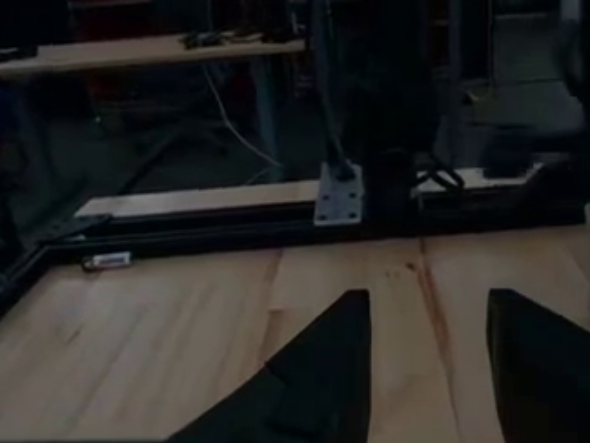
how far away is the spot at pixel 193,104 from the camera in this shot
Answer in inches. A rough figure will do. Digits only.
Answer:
144
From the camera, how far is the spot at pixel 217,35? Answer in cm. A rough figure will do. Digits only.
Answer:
291
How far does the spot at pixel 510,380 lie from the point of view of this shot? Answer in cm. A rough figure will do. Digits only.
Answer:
9
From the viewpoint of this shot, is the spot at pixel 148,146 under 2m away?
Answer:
nope
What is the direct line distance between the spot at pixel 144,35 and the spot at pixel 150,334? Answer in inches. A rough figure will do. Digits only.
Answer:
139
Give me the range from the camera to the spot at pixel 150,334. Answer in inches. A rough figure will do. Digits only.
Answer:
20
